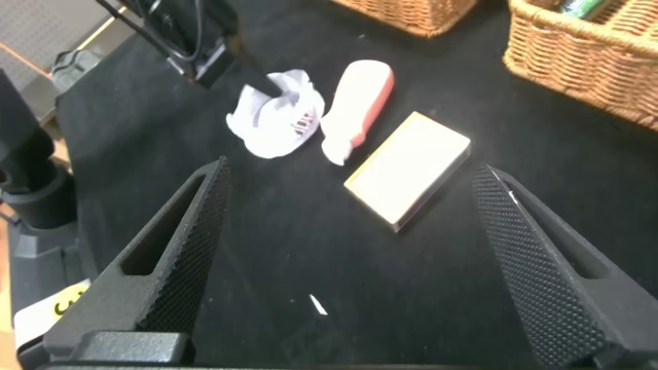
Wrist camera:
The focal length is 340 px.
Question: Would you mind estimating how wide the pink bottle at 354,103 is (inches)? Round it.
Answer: Around 2 inches across.

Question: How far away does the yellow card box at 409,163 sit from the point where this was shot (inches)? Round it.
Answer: 11 inches.

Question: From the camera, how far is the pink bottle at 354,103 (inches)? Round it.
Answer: Looks like 13 inches.

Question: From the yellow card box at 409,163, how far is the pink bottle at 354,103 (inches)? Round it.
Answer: Roughly 3 inches in a straight line.

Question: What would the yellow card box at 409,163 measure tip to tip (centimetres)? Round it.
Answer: 10 centimetres.

